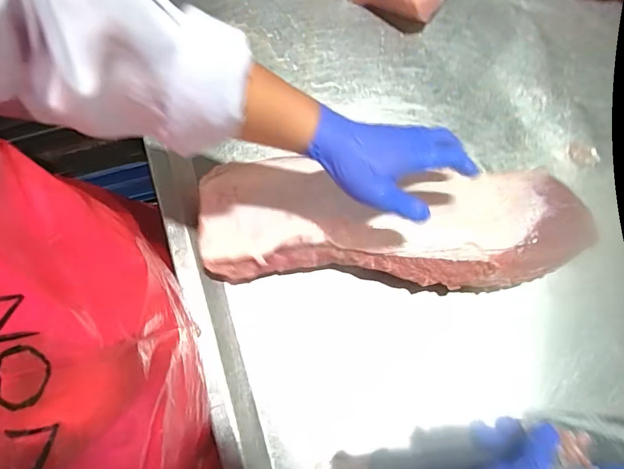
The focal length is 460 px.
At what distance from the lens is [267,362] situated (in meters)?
0.552

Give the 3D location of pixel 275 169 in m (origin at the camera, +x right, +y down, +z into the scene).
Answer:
(-0.043, -0.077, 0.539)

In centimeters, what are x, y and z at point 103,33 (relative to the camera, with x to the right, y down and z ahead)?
(-13.6, -13.1, 29.8)

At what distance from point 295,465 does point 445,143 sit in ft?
1.245

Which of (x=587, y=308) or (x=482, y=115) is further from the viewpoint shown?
(x=482, y=115)

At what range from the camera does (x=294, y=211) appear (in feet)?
1.688

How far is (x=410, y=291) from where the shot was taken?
56.3 centimetres

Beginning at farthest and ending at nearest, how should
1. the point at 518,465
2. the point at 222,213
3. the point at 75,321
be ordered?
the point at 222,213 > the point at 518,465 > the point at 75,321

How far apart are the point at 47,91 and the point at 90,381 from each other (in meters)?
0.199

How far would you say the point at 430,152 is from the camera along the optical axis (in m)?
0.427

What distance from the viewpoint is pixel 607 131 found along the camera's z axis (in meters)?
0.605

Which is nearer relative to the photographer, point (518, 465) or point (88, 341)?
point (88, 341)

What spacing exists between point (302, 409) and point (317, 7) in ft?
1.796

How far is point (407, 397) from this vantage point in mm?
533

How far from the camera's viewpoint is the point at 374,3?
64.3 cm

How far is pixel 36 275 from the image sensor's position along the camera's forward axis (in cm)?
25.7

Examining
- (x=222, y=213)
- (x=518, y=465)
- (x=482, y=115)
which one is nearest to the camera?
(x=518, y=465)

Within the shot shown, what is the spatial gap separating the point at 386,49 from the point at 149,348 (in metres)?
0.510

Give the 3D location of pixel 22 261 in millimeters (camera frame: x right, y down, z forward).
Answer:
(-160, 15, 251)

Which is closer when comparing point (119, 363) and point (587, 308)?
point (119, 363)

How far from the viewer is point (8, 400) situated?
212 millimetres

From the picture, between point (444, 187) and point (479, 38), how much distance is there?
0.886ft

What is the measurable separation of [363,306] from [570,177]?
12.45 inches
